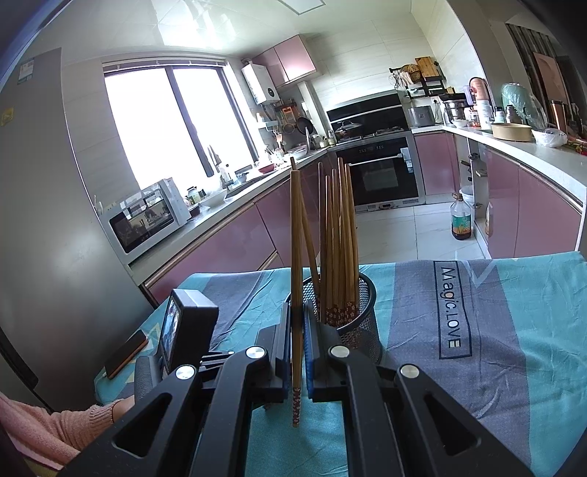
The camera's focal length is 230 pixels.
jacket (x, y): can't see any jacket
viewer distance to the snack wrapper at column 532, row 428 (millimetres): can't see any snack wrapper
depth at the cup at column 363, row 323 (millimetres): 169
